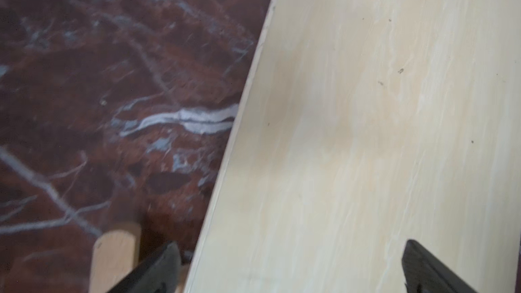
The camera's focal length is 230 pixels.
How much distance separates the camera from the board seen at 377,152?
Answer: 170 mm
